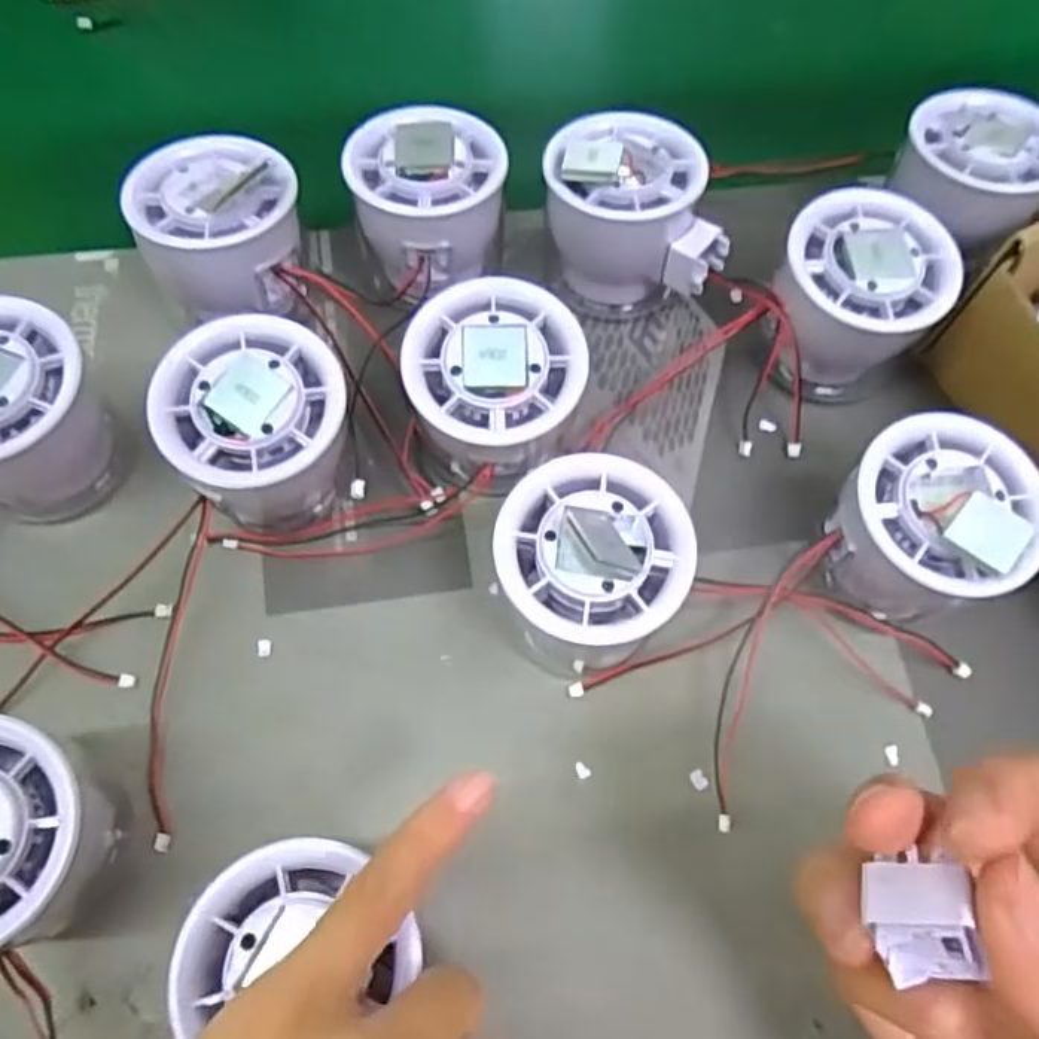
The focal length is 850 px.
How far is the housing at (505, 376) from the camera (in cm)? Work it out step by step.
Edge pixels: (497, 275), (497, 475)
Physical size ≈ 6.8 cm
Apparent size = 475 - 275 = 200 px
Depth = focal length × physical size / apparent size = 850 × 6.8 / 200 = 28.9 cm
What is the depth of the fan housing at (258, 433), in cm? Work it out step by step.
Edge pixels: (246, 313), (246, 527)
Physical size ≈ 7.1 cm
Apparent size = 527 - 313 = 214 px
Depth = focal length × physical size / apparent size = 850 × 7.1 / 214 = 28.2 cm
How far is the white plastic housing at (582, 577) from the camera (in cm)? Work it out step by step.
Edge pixels: (594, 452), (594, 669)
Physical size ≈ 6.9 cm
Apparent size = 669 - 452 = 217 px
Depth = focal length × physical size / apparent size = 850 × 6.9 / 217 = 27.0 cm
